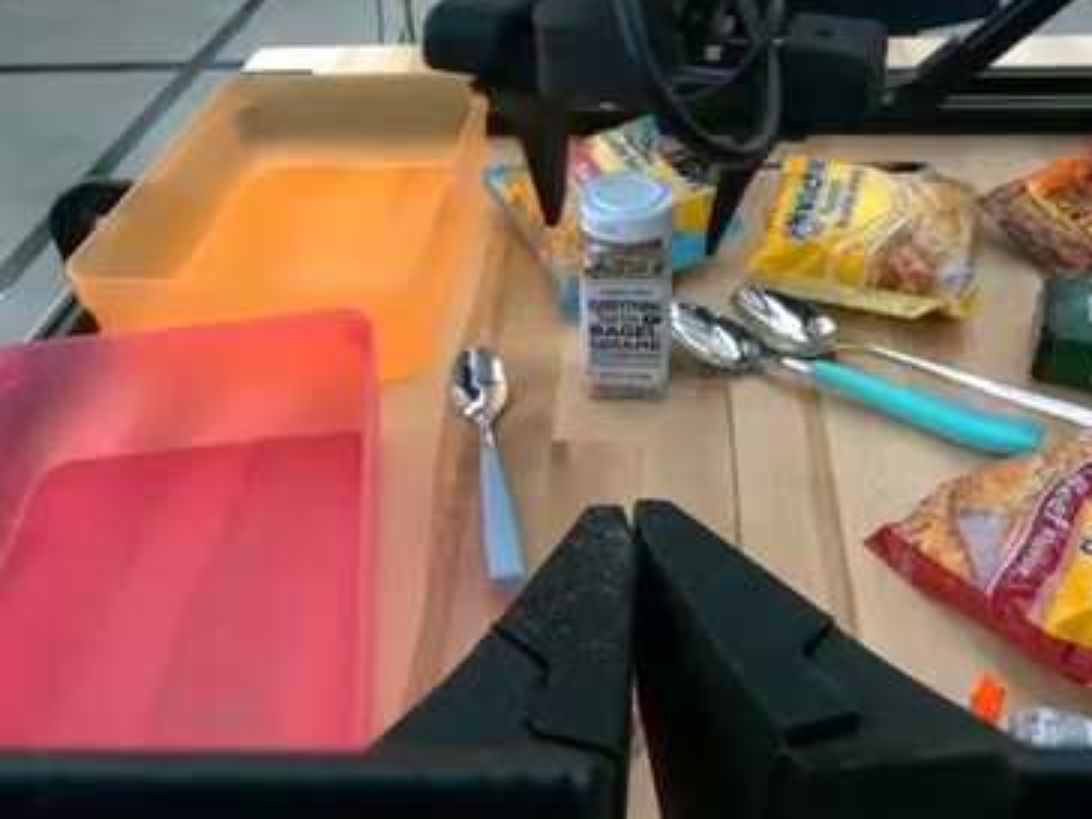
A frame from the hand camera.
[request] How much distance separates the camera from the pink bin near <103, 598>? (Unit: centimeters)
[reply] About 41.6 cm from the camera.
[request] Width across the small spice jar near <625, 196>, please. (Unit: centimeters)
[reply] Best guess: 4.2 cm.
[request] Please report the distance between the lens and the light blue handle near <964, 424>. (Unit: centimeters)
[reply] 44.8 cm.
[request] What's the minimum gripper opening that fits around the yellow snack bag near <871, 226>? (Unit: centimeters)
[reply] Close to 10.8 cm.
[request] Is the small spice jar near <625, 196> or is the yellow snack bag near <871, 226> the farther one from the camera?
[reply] It's the yellow snack bag.
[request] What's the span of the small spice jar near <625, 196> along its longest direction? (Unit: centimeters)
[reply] Looks like 11.1 cm.
